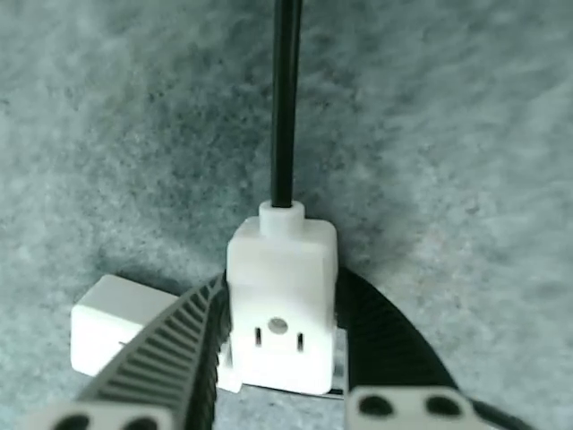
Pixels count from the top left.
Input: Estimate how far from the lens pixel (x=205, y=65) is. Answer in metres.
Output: ~0.12 metres
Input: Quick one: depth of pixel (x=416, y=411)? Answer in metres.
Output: ~0.07 metres
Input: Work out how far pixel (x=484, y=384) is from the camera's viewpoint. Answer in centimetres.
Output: ~15 centimetres
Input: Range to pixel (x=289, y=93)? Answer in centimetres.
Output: ~10 centimetres
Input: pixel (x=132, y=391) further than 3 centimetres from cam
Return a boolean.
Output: True
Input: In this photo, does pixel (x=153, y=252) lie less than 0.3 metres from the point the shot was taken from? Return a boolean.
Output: True
